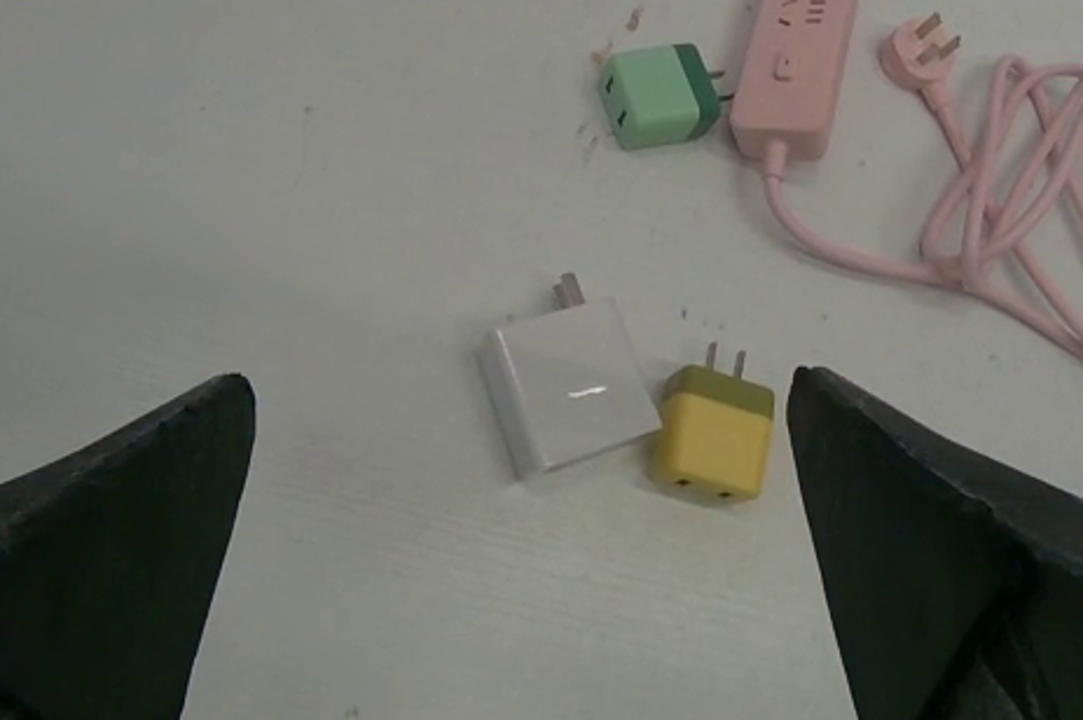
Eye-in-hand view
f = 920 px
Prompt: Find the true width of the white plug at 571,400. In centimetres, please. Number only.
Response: 5.7

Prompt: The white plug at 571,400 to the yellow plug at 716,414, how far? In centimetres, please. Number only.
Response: 5.8

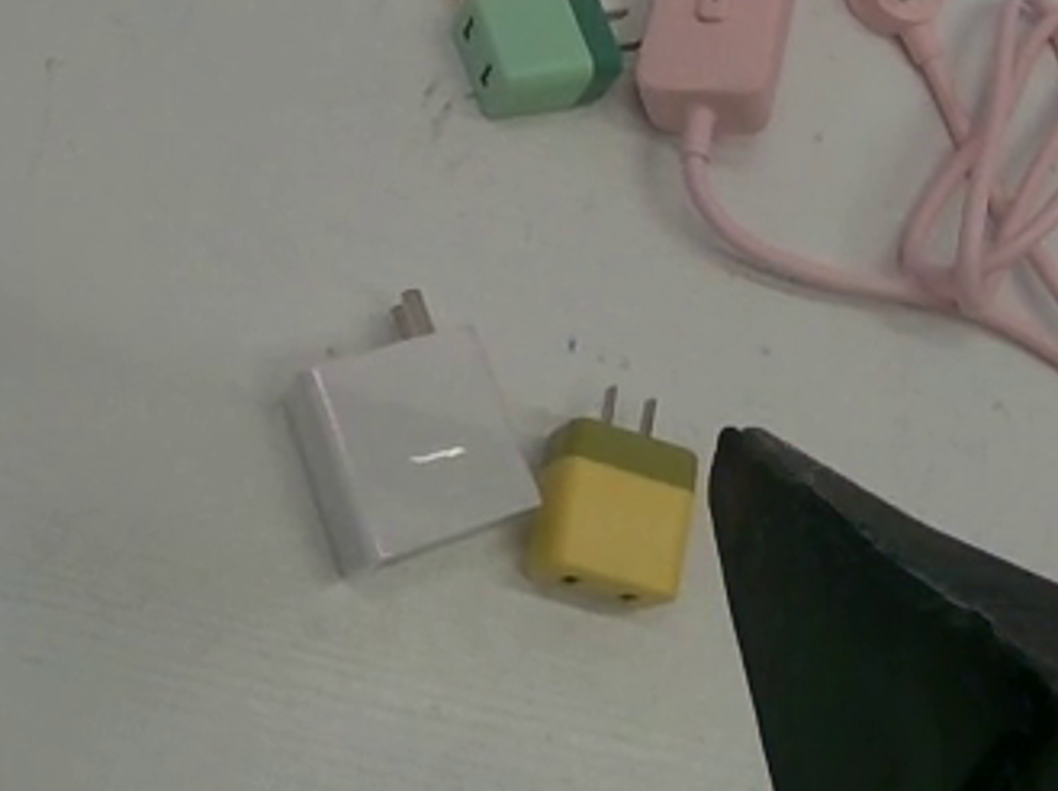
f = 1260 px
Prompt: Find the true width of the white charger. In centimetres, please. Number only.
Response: 5.6

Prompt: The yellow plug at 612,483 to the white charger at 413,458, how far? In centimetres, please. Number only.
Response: 5.8

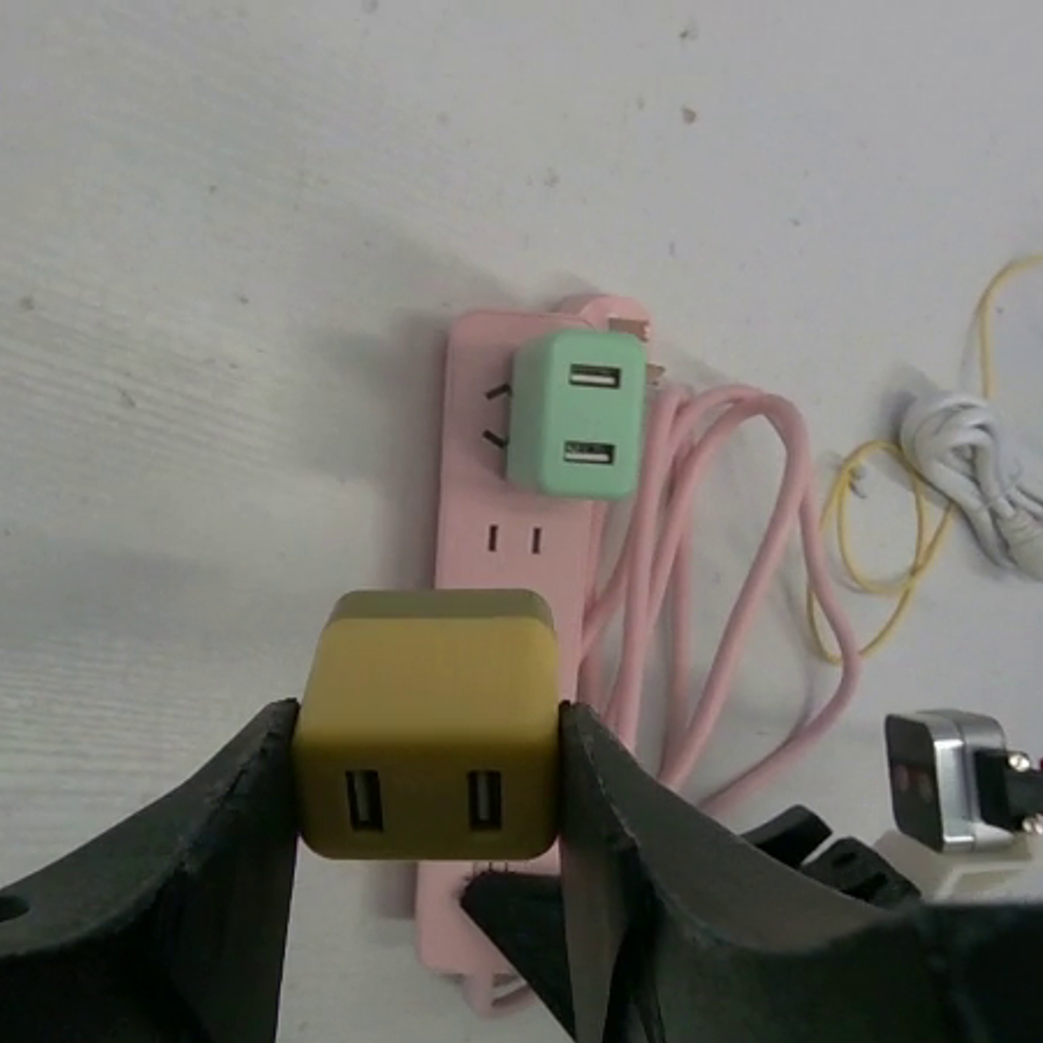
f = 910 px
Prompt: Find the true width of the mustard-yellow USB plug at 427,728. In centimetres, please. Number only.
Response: 3.7

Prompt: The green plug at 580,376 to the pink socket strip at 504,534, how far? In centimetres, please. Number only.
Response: 5.8

